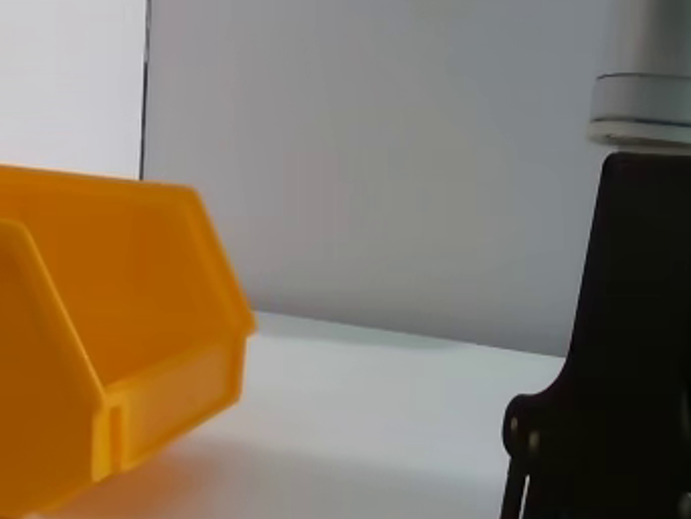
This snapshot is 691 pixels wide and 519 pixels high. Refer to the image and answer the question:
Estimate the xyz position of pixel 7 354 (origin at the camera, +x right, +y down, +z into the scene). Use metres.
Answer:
(-0.122, 0.034, 0.446)

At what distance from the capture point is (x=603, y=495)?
299mm

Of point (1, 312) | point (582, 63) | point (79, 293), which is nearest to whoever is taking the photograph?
point (1, 312)

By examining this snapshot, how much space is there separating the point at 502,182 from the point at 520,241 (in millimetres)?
41

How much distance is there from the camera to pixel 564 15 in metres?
0.80

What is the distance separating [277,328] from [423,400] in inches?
6.86

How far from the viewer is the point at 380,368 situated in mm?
735

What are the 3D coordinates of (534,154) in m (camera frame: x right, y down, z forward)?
(0.125, -0.070, 0.815)

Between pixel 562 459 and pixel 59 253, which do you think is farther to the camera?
pixel 59 253

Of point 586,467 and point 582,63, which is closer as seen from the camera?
point 586,467

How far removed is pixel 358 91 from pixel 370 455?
33.4 cm

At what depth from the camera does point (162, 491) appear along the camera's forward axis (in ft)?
1.70

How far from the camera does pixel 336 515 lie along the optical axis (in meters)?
0.50

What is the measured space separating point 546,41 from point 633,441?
21.49 inches

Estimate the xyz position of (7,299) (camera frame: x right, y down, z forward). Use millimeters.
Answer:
(-121, 14, 440)

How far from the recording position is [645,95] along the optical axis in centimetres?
28.6

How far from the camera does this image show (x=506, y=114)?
2.676ft

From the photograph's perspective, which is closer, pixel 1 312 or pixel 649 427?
pixel 649 427

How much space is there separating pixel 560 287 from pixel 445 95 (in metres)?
0.15

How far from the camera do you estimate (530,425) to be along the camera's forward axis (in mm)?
320

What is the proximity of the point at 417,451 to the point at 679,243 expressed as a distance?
0.32 metres

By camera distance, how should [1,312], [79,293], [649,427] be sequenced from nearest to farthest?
1. [649,427]
2. [1,312]
3. [79,293]

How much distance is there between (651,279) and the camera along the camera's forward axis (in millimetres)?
291
